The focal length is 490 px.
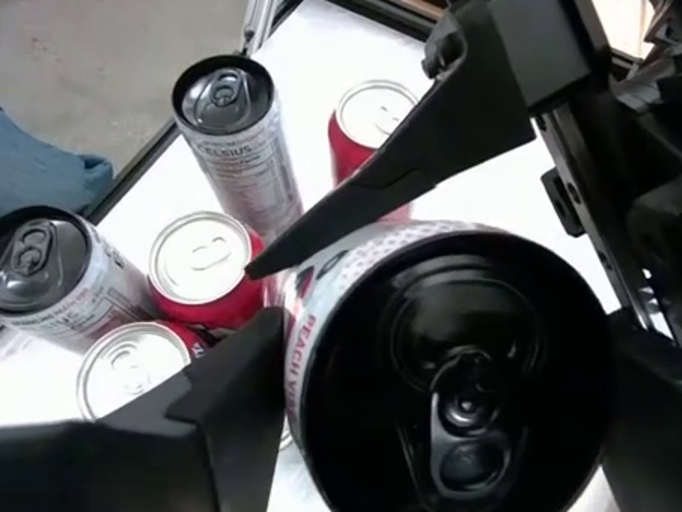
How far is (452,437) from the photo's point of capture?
0.08m

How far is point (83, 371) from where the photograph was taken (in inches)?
9.43

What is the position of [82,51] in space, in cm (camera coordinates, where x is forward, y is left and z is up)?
(158.2, 80.6, 63.9)

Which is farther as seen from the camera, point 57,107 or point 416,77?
point 57,107

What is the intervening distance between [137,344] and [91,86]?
60.72 inches

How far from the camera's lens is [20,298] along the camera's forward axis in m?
0.22

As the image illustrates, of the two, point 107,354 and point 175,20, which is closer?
point 107,354

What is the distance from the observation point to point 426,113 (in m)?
0.10

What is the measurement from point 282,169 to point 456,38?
213 millimetres

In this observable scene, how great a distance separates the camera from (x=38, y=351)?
1.225 feet

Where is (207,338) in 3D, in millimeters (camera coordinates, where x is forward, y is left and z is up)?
(269, 71, -44)

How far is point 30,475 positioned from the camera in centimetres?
3.8

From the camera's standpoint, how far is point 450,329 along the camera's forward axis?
8.2 centimetres

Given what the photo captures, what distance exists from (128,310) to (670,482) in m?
0.25

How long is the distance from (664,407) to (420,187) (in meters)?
0.06

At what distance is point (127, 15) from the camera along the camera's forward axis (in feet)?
5.38

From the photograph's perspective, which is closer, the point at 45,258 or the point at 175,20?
the point at 45,258

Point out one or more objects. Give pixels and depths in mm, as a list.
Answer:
- black-topped Peach Vibe can [446,360]: 81 mm
